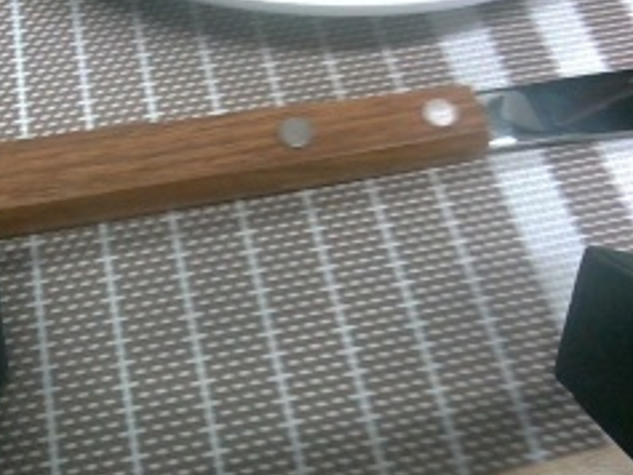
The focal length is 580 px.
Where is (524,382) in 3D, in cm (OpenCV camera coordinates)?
(3.5, 2.5, 10.5)

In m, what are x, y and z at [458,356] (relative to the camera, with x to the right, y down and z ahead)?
(0.024, 0.021, 0.105)

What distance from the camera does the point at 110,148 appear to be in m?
0.10

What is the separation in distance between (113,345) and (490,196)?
76mm

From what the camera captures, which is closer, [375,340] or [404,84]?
[375,340]

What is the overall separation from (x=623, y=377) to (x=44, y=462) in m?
0.09

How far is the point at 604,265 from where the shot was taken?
0.08 meters

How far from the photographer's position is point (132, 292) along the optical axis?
0.10 meters

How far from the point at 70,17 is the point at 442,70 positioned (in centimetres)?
8.0

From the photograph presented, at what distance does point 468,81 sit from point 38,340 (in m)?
0.10

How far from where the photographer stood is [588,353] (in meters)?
0.09

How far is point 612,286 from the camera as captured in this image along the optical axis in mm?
82

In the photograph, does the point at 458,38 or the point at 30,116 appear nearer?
the point at 30,116

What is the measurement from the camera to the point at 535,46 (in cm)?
13.4

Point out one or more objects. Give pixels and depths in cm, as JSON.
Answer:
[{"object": "wooden handle", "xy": [196, 158], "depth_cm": 9.9}, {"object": "table knife", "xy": [356, 137], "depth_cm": 10.6}]

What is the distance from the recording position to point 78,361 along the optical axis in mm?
93

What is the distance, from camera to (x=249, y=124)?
0.10 meters

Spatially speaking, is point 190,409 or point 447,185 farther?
point 447,185
